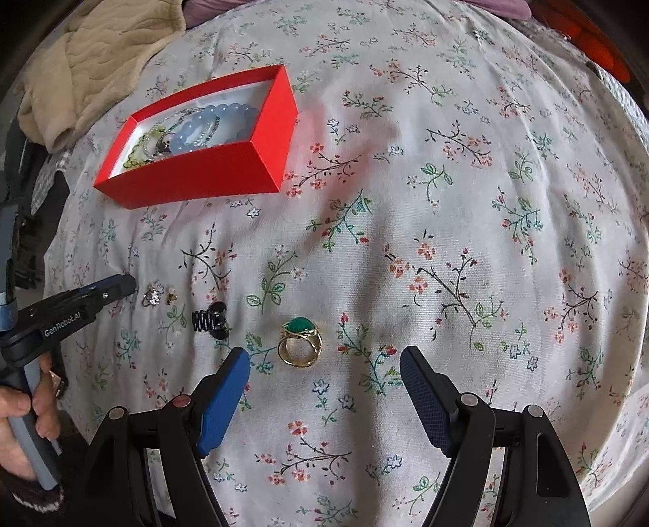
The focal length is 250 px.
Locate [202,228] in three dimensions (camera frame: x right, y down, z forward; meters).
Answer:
(-0.093, -0.043, 0.169)

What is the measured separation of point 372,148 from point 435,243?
0.083 m

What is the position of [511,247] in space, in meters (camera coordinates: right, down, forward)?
(0.122, -0.025, 0.130)

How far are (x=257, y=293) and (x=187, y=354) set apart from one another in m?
0.072

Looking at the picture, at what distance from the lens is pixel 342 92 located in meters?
0.178

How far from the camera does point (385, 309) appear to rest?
0.138m

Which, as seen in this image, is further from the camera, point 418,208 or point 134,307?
point 134,307

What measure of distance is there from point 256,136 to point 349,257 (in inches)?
3.55

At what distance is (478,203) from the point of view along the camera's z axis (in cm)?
13.8

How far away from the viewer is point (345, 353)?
0.462ft

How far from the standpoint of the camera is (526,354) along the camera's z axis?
0.373ft

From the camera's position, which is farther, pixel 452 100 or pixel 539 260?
pixel 452 100

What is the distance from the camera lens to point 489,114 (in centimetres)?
15.0

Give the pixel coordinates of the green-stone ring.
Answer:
(299, 341)

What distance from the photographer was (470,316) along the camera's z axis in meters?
0.127

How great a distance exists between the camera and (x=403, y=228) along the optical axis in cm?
14.0

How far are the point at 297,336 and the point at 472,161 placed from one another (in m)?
0.173

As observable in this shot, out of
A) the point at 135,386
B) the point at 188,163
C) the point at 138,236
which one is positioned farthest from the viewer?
the point at 138,236
